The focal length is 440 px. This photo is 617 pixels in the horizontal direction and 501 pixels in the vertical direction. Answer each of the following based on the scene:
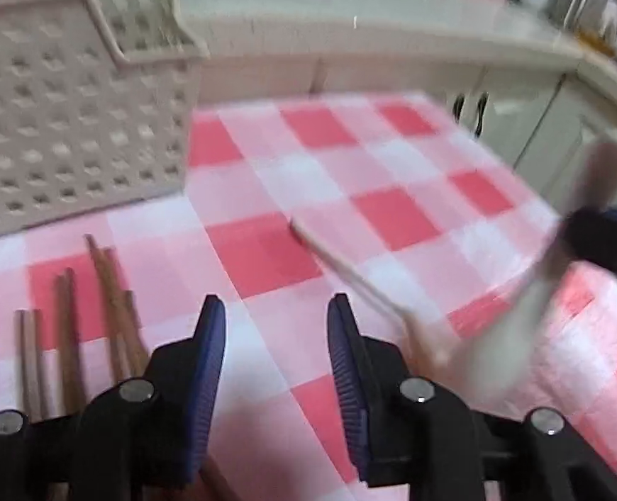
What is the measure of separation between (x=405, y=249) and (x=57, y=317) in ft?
0.742

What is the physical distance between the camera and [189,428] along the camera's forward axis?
0.243 feet

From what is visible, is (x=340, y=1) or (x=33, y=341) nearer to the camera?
(x=33, y=341)

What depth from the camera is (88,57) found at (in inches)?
6.88

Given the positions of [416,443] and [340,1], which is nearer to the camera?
[416,443]

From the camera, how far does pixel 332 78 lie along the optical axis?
41.5 centimetres

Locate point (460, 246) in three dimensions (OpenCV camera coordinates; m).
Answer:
(0.116, -0.001, 0.321)

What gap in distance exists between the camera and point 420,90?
508 mm

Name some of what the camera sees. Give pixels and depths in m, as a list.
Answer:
- checked cloth [418,188]: 0.358 m
- white perforated utensil basket [50,103]: 0.179 m
- pale counter [349,18]: 0.341 m
- brown wooden chopsticks [68,345]: 0.192 m
- white spoon [349,273]: 0.276 m

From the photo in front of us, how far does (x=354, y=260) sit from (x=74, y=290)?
17.2cm

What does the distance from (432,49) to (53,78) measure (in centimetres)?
38.2

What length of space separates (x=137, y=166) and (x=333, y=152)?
0.173 metres

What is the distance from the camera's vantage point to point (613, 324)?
0.308 metres

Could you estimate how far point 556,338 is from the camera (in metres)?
0.281

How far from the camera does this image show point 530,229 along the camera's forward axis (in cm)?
36.2

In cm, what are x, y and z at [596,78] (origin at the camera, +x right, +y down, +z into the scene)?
(54.0, -29.6, 63.5)

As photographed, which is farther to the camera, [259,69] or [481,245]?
[259,69]

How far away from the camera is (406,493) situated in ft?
0.618
